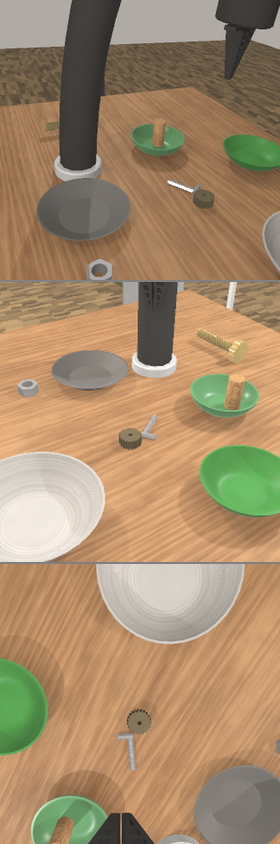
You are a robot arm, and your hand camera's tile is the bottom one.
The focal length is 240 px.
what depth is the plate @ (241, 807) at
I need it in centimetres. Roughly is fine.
Maybe 40 centimetres.
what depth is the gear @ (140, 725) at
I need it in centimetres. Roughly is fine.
Maybe 35 centimetres.
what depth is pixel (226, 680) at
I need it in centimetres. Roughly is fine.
Maybe 36 centimetres.
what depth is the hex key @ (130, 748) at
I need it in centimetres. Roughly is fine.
Maybe 36 centimetres.
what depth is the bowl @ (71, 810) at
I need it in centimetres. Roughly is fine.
Maybe 37 centimetres.
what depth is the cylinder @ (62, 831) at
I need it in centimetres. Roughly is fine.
Maybe 34 centimetres.
